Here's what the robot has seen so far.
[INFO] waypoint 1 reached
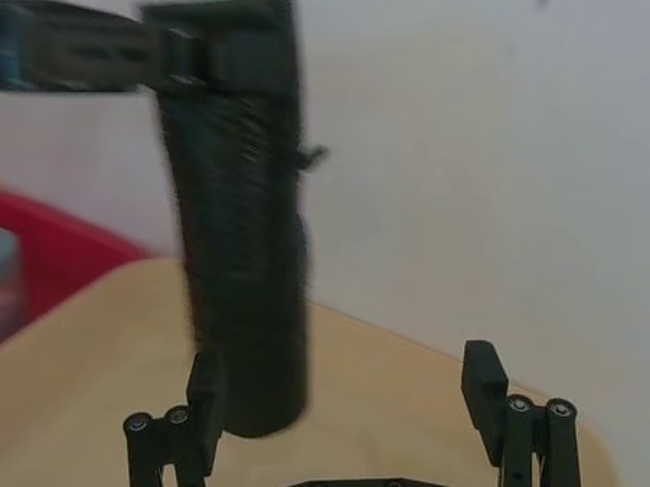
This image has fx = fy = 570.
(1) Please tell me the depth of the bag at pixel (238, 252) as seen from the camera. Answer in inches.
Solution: 7 inches
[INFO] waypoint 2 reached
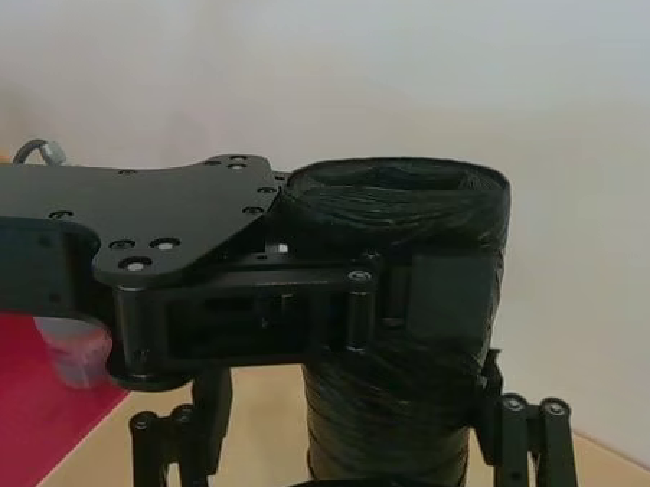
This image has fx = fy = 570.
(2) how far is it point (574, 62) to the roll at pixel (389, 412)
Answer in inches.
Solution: 7 inches
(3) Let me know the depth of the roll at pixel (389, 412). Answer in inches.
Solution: 6 inches
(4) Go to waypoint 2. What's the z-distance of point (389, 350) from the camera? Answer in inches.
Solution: 5 inches
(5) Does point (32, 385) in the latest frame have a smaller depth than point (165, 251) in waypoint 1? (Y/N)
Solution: Y
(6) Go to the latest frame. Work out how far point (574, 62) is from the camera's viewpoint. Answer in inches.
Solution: 9 inches
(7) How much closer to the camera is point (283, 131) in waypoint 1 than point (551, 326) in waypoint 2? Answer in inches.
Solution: 5 inches
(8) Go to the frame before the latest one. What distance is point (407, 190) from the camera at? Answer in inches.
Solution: 14 inches
